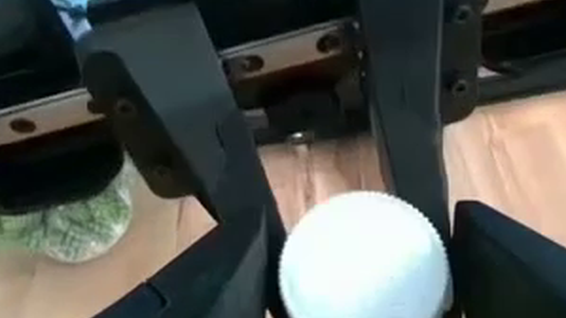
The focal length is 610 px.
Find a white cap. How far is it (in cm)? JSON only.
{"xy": [364, 269], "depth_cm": 9.4}
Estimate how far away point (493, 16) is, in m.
0.162
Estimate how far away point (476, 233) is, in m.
0.094
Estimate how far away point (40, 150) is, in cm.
16.0
